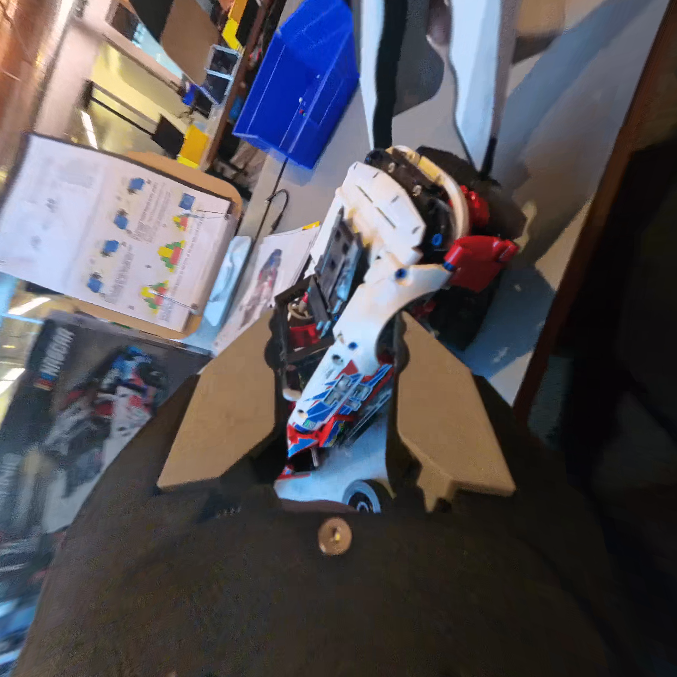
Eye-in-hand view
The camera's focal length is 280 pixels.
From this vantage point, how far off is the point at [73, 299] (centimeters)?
53.9
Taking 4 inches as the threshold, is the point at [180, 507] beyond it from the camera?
no
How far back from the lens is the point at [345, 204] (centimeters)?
18.8
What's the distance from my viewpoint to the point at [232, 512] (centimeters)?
6.5
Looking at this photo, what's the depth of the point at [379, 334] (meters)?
0.148
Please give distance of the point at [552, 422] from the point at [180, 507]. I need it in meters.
0.304
